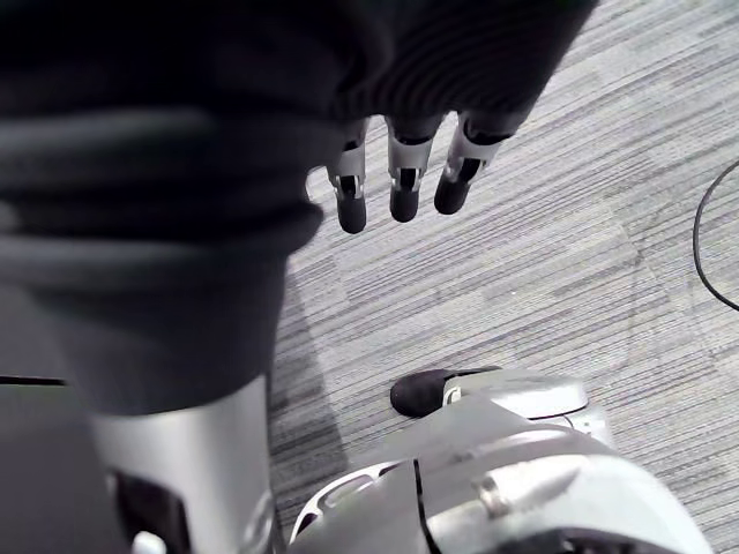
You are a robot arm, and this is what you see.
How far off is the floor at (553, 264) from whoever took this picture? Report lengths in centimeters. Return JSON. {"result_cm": 63.7}
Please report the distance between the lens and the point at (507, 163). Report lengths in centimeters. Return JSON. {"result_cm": 70.8}
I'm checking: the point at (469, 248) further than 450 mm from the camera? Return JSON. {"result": true}
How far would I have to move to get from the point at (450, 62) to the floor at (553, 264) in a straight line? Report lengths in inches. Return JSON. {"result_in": 26.0}
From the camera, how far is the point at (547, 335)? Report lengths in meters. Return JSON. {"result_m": 0.608}
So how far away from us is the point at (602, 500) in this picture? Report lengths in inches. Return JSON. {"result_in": 3.8}
